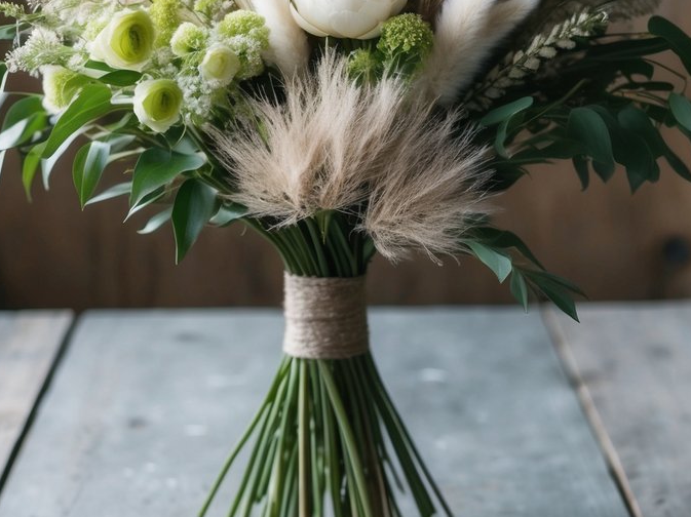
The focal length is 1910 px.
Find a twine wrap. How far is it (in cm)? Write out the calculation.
Location: (324, 316)
Edge pixels: (284, 274), (361, 353)
Size in the image = sqrt((361 - 284)^2 + (353 - 274)^2) = 110 px
True size: about 6.5 cm
Depth = focal length * true size / size in the image = 1910 * 6.5 / 110 = 112.9 cm
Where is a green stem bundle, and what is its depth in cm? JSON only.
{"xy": [328, 447], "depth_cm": 111.1}
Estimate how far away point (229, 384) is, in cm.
143.4
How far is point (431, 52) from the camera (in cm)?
101.8
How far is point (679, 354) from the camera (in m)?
1.491
